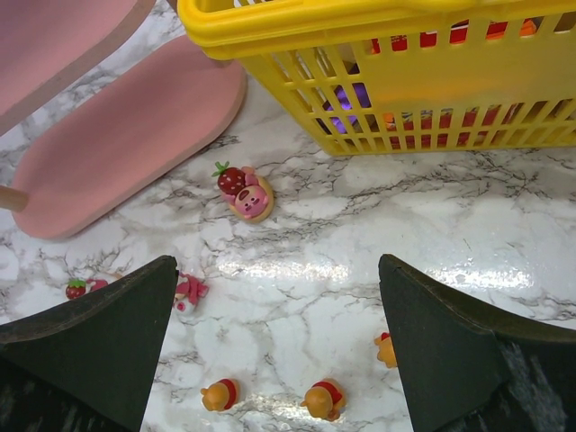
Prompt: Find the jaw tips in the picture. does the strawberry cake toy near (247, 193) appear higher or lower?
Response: higher

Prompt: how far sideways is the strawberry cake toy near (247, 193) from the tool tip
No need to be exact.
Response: 4 cm to the left

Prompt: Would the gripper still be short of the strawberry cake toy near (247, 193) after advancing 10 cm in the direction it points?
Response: yes

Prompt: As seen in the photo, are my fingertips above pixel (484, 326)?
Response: yes

